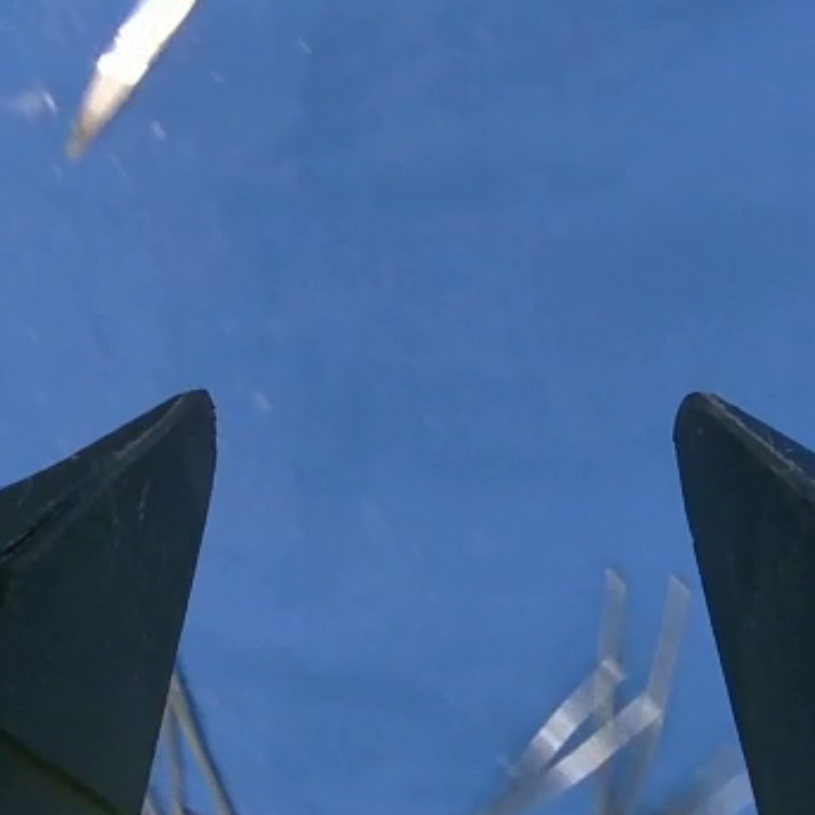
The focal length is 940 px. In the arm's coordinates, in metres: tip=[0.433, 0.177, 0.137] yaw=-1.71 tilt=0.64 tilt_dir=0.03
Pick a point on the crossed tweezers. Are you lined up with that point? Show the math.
Crossed tweezers: pixel (602, 730)
Where the gripper would land, going straight down: (502, 263)
Error right in the picture ≈ 0.034 m
Error up in the picture ≈ -0.159 m
Picture right, in the arm's axes = (cos(yaw), sin(yaw)) = (cos(-1.71), sin(-1.71)) = (-0.139, -0.990)
Picture up, in the arm's axes = (-sin(yaw), cos(yaw)) = (0.990, -0.139)
Move = error right · picture right + error up · picture up = 0.034 · (-0.139, -0.990) + (-0.159) · (0.990, -0.139) = (-0.162, -0.012) m
Target = tip + move = (0.433, 0.177) + (-0.162, -0.012) = (0.271, 0.165) m
Distance to move = √((-0.162)² + (-0.012)²) = 0.162 m
Lined up (within 0.02 m)? 0.162 ≥ 0.02, so no
